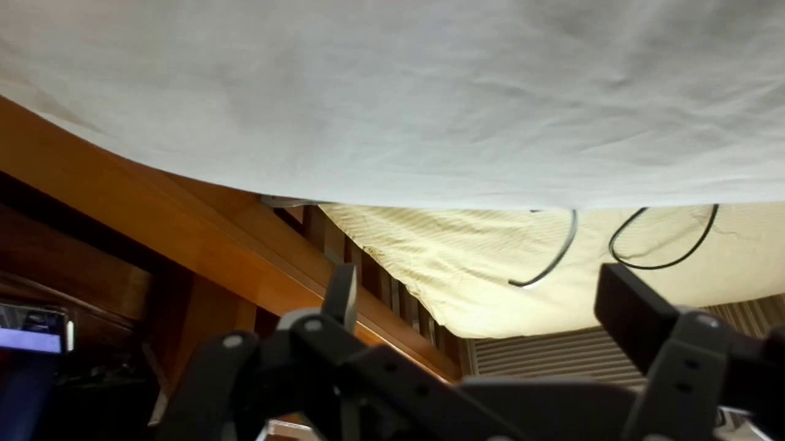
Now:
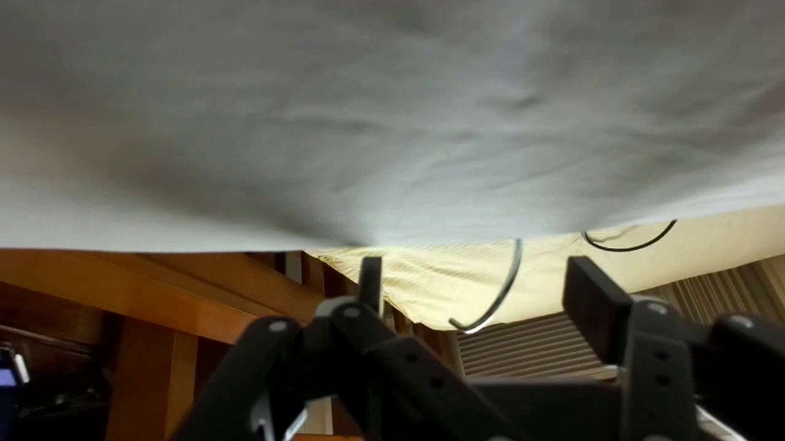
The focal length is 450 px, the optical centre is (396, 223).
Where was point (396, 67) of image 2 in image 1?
[552, 52]
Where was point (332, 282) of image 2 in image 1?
[367, 275]
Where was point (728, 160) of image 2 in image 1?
[750, 142]
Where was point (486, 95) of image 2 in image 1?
[597, 75]
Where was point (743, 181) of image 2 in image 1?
[761, 162]
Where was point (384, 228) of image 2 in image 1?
[490, 179]
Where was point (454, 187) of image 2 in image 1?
[553, 146]
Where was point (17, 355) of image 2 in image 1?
[69, 322]
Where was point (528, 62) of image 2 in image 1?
[629, 55]
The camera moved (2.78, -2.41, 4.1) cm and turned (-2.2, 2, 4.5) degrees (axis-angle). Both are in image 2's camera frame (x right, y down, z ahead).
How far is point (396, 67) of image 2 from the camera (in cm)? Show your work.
Same point in image 1: (552, 52)
Lens distortion: small
Without the rotation = (552, 52) rotated by (2.2, -2, -4.5) degrees = (522, 23)
Shift in x = 522 - 396 = 126 px
Pixels from centre = 522 - 396 = 126 px
Depth = (focal length * move right - pixels from centre * move ahead) / shift = (450 * 2.78 - 126 * 4.1) / 126 = (1251 - 516.6) / 126 = 734.4 / 126 = 5.8 cm
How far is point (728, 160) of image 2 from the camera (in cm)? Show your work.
Same point in image 1: (750, 142)
Lens distortion: small
Without the rotation = (750, 142) rotated by (2.2, -2, -4.5) degrees = (720, 100)
Shift in y = 100 - 160 = -60 px
Pixels from centre = 100 - 223 = -123 px
Depth = (focal length * move down - pixels from centre * move ahead) / shift = (450 * (-2.41) - (-123) * 4.1) / (-60) = (-1084.5 - (-504.3)) / (-60) = -580.2 / (-60) = 9.7 cm
